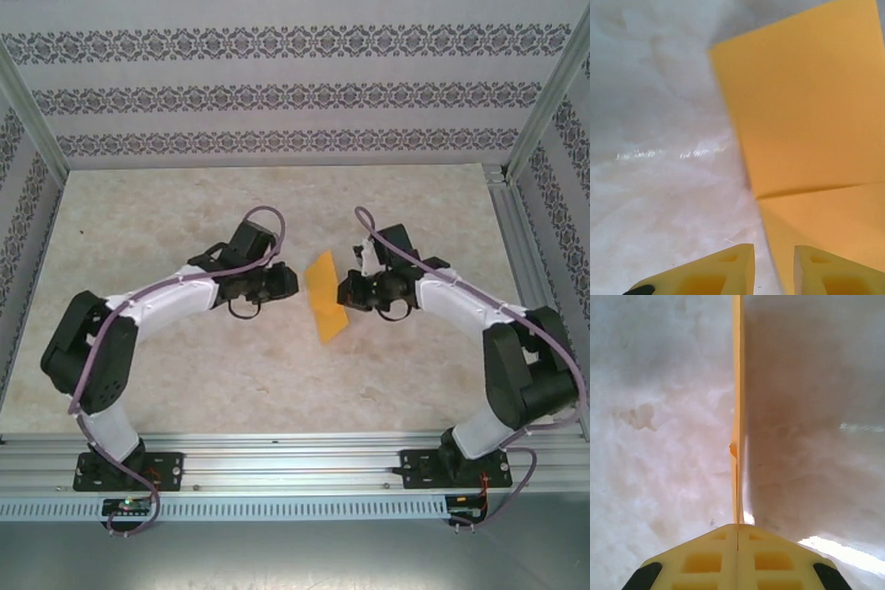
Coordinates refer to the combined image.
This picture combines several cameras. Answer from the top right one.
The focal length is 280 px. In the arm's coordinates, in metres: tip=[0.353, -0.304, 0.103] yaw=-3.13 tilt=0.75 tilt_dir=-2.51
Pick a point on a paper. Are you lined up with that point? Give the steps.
Paper: at (816, 126)
Going straight down, the gripper lands at: (684, 207)
Gap right in the picture ~ 0.058 m
Gap up in the picture ~ 0.048 m
Picture right, in the arm's axes = (cos(yaw), sin(yaw)) = (cos(-3.13), sin(-3.13)) = (-1.000, -0.012)
Picture up, in the arm's axes = (-sin(yaw), cos(yaw)) = (0.012, -1.000)
Move = gap right * picture right + gap up * picture up = 0.058 * (-1.000, -0.012) + 0.048 * (0.012, -1.000) = (-0.057, -0.049) m
Goal = tip + move = (0.353, -0.304) + (-0.057, -0.049) = (0.296, -0.353) m
Distance to move = sqrt((-0.057)**2 + (-0.049)**2) = 0.075 m
Lined up (within 0.02 m)? 0.075 >= 0.02, so no
